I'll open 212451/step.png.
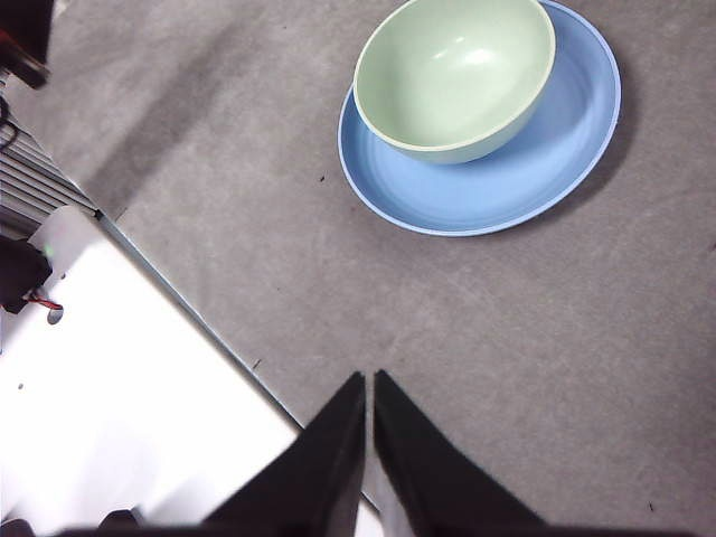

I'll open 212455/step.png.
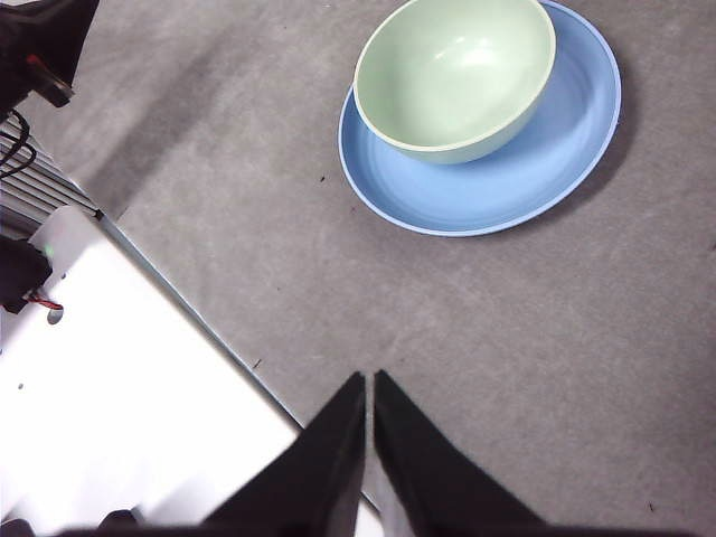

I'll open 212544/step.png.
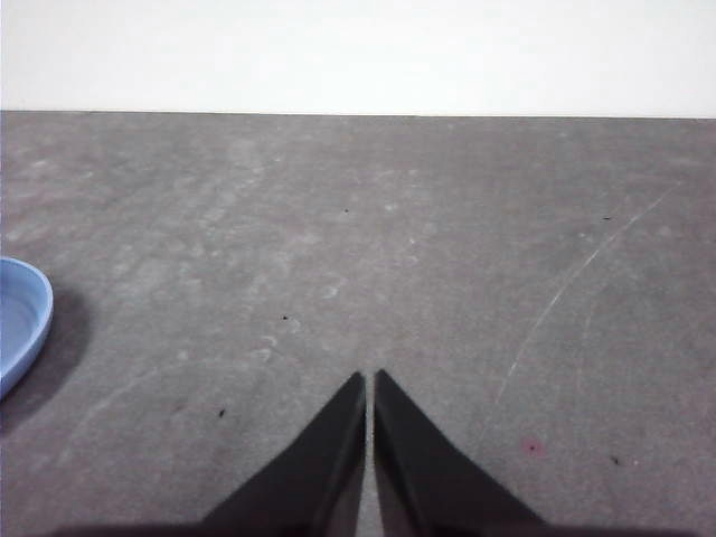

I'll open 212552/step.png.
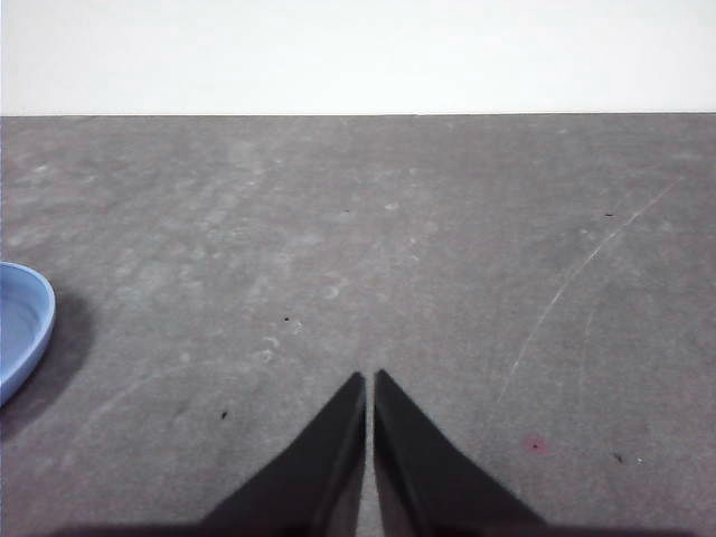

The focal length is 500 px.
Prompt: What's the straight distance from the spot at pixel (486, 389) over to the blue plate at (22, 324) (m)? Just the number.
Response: 0.299

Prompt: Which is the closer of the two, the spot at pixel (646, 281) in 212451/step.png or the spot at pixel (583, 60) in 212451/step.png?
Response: spot at pixel (646, 281) in 212451/step.png

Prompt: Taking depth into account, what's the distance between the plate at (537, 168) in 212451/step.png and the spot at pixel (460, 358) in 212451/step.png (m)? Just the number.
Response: 0.145

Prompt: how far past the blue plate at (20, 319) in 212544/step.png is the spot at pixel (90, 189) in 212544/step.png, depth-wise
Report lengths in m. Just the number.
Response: 0.179

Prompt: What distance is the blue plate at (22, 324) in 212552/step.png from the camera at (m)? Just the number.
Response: 0.334

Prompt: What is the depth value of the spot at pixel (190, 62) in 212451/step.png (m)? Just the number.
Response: 0.525

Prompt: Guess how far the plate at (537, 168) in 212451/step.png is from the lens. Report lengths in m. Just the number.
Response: 0.356

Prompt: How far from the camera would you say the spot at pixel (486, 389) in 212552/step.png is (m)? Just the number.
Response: 0.277

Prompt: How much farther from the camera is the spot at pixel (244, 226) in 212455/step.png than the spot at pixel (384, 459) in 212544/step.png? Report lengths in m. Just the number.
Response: 0.330

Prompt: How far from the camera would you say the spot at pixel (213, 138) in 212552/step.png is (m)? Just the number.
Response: 0.642

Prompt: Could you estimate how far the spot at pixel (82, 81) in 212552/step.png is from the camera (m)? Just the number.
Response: 0.711

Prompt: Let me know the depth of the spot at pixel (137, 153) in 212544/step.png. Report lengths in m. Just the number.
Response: 0.594

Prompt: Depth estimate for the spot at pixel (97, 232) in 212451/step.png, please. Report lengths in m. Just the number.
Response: 0.487

